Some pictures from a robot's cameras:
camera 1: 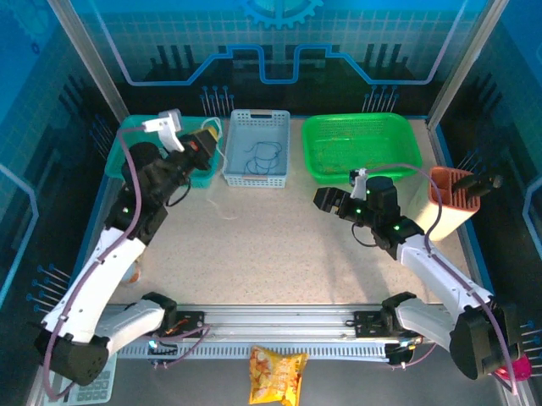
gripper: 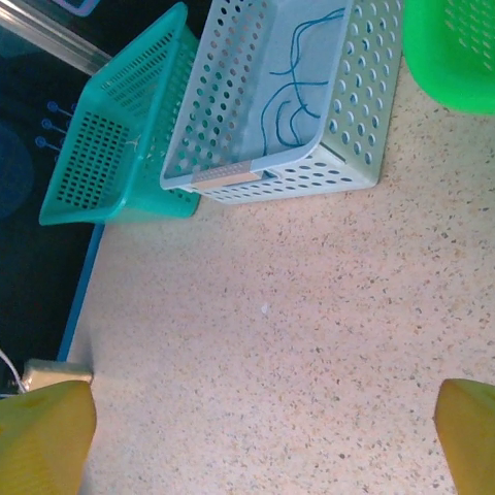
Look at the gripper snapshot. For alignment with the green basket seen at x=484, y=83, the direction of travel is right.
